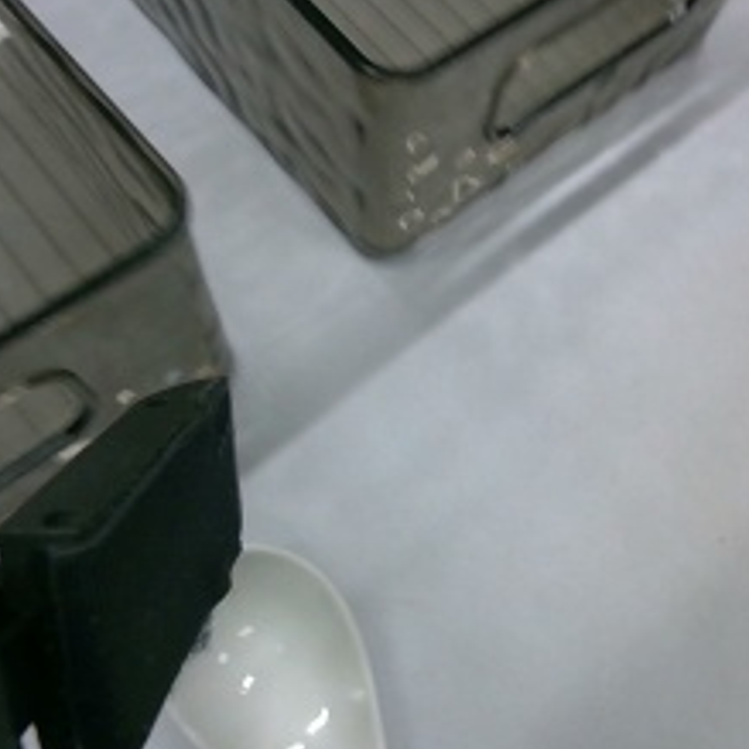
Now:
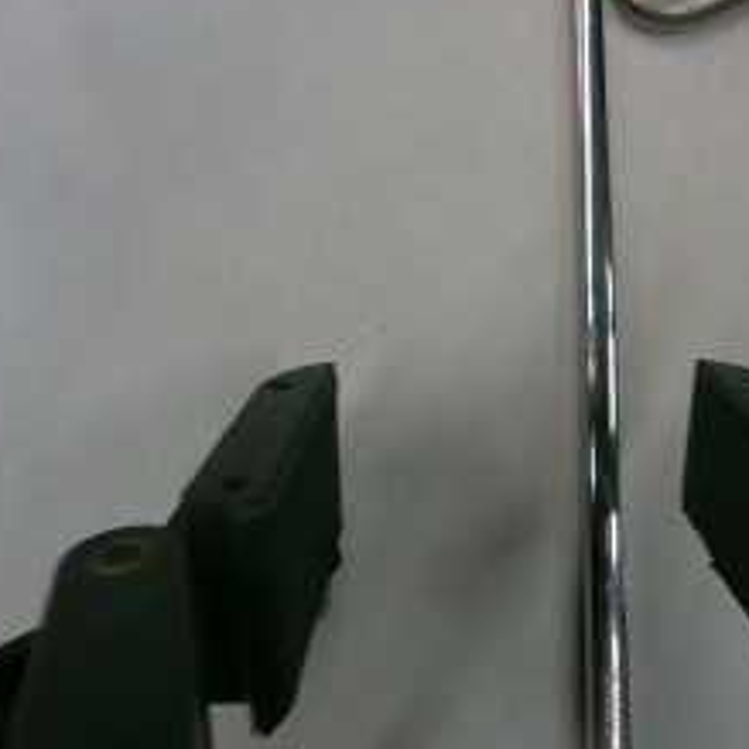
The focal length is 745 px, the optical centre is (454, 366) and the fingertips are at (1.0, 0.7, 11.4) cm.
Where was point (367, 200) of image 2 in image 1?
[718, 460]
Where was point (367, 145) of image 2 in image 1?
[721, 429]
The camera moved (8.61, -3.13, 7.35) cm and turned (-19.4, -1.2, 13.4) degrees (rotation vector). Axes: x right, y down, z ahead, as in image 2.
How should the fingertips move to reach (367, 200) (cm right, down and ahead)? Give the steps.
Match in image 1: (718, 460)
Lens distortion: small
Without the rotation = (718, 460) rotated by (19.4, 1.2, -13.4) degrees = (729, 138)
Parallax in x = 729 - 367 = 362 px
Pixels from centre = 729 - 454 = 275 px
Depth = (focal length * move right - pixels from centre * move ahead) / parallax = (745 * 8.61 - 275 * 7.35) / 362 = (6414.45 - 2021.25) / 362 = 4393.2 / 362 = 12.1 cm
Right of the camera = (x - centre x) * depth / focal length = (367 - 454) * 12.1 / 745 = -1.4 cm
Down from the camera = (y - centre y) * depth / focal length = (200 - 366) * 12.1 / 745 = -2.7 cm
From the fingertips = (right, down, depth) - fingertips = (-1.4, -2.7, 12.1) - (1.0, 0.7, 11.4) = (-2.4, -3.4, 0.7) cm
Between the fingers? no
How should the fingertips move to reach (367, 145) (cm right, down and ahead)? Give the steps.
Match in image 1: (721, 429)
Lens distortion: small
Without the rotation = (721, 429) rotated by (19.4, 1.2, -13.4) degrees = (728, 104)
Parallax in x = 728 - 367 = 361 px
Pixels from centre = 728 - 454 = 274 px
Depth = (focal length * move right - pixels from centre * move ahead) / parallax = (745 * 8.61 - 274 * 7.35) / 361 = (6414.45 - 2013.9) / 361 = 4400.55 / 361 = 12.2 cm
Right of the camera = (x - centre x) * depth / focal length = (367 - 454) * 12.2 / 745 = -1.4 cm
Down from the camera = (y - centre y) * depth / focal length = (145 - 366) * 12.2 / 745 = -3.6 cm
From the fingertips = (right, down, depth) - fingertips = (-1.4, -3.6, 12.2) - (1.0, 0.7, 11.4) = (-2.4, -4.3, 0.8) cm
Between the fingers? no
